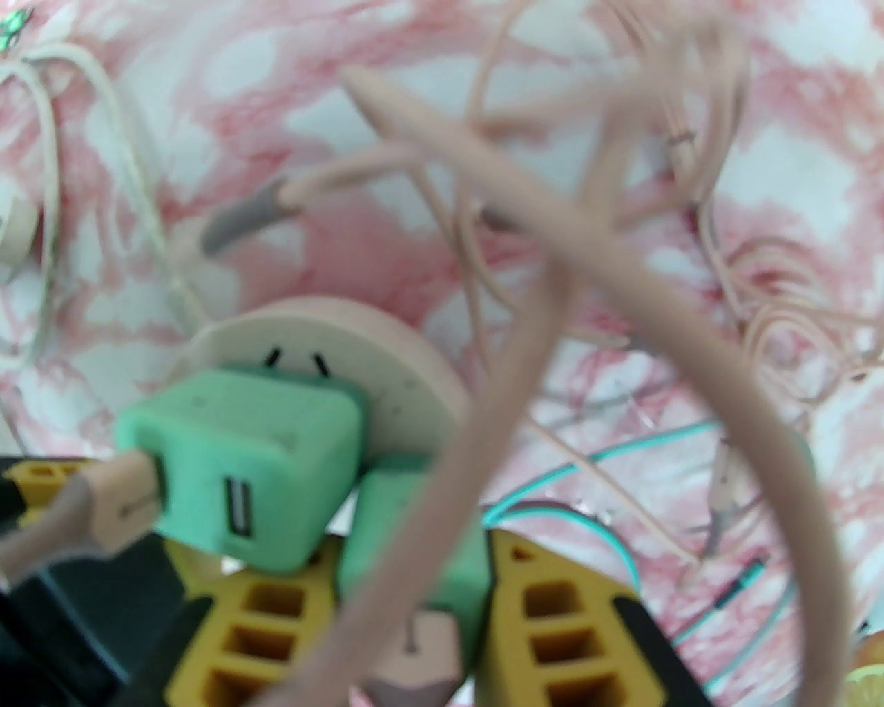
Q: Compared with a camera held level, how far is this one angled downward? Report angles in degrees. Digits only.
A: 78
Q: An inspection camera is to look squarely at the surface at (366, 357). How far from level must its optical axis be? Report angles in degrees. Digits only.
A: 88
